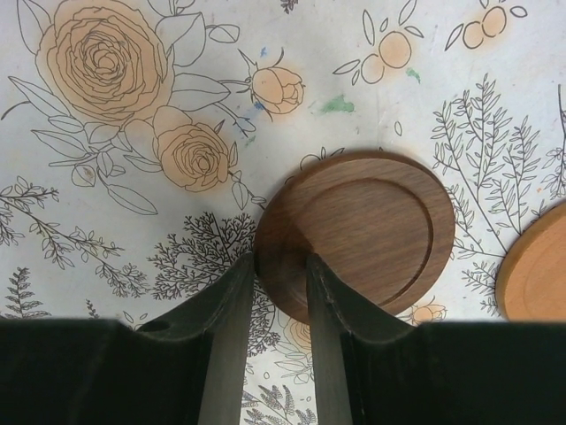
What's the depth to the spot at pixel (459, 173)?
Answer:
5.8 inches
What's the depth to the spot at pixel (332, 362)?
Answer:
2.7 inches
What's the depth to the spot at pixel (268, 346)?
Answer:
7.1 inches
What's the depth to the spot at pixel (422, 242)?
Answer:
6.1 inches
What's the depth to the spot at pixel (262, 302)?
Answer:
6.6 inches
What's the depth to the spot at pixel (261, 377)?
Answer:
7.5 inches
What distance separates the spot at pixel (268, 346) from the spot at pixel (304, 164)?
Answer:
3.9 inches
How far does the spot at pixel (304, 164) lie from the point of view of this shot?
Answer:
5.4 inches
